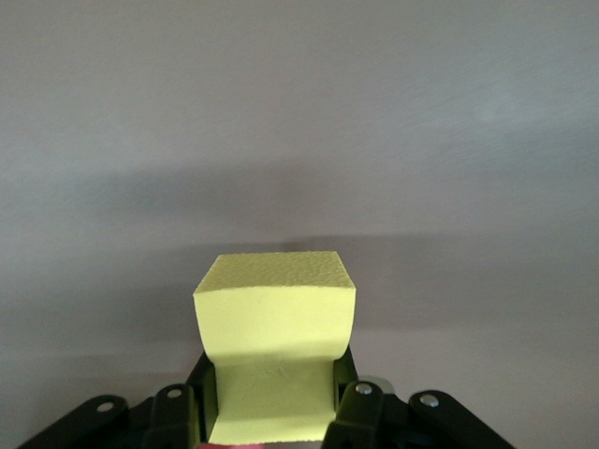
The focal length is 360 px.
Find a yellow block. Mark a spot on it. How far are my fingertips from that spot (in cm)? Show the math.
Where the fingertips would meet: pixel (277, 357), depth ≈ 16.4 cm
Yellow block: pixel (275, 311), depth ≈ 12.9 cm
Ahead = object depth − fingertip depth = 12.9 − 16.4 = -3.5 cm
Right of the fingertips ≈ 0.2 cm
Down from the fingertips ≈ -3.0 cm
Total distance = √(ahead² + right² + down²) = √((-3.5)² + 0.2² + (-3.0)²) = 4.6 cm
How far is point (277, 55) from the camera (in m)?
0.216
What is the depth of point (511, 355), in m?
0.239
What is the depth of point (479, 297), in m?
0.234
